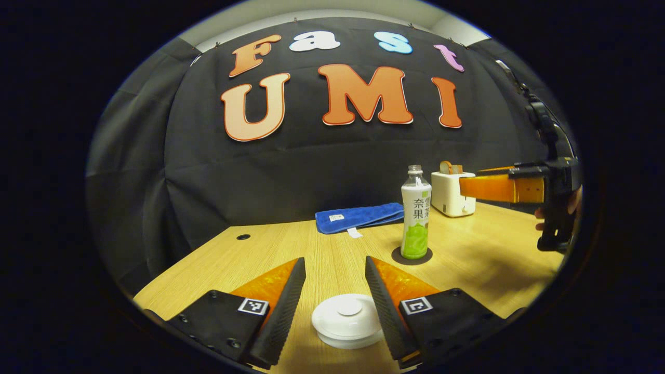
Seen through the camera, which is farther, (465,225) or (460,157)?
(460,157)

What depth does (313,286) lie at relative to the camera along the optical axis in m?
0.256

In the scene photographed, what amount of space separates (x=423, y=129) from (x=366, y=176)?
331 mm

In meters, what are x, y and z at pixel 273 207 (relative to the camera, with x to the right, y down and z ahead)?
(-0.232, 0.077, 0.623)

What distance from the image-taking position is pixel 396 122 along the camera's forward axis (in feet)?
1.817

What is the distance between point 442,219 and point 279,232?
1.831 ft

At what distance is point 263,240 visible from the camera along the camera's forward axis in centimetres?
48.8

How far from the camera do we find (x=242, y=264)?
13.10 inches

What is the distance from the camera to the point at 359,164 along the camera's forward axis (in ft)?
1.995

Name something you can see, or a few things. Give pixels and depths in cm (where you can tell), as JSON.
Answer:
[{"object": "white toaster", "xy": [453, 192], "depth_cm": 42.3}, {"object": "folded blue towel", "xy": [360, 217], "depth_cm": 55.5}, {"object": "wooden table", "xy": [260, 249], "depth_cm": 42.3}, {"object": "dark round coaster", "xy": [413, 262], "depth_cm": 28.0}, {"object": "water bottle", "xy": [415, 221]}, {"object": "white teacup", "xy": [347, 319]}]

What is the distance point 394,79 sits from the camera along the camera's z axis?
500 mm

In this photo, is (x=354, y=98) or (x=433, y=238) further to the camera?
(x=354, y=98)

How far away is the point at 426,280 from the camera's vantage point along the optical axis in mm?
215

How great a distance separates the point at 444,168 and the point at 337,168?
392mm

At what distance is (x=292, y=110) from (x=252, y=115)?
165 mm

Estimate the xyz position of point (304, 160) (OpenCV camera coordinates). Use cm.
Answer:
(-10.1, -12.2, 59.2)

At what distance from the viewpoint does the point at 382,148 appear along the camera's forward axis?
0.591 m
